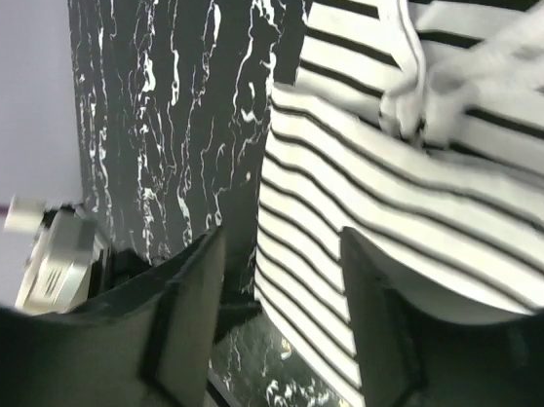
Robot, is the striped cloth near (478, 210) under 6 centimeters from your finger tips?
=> Nope.
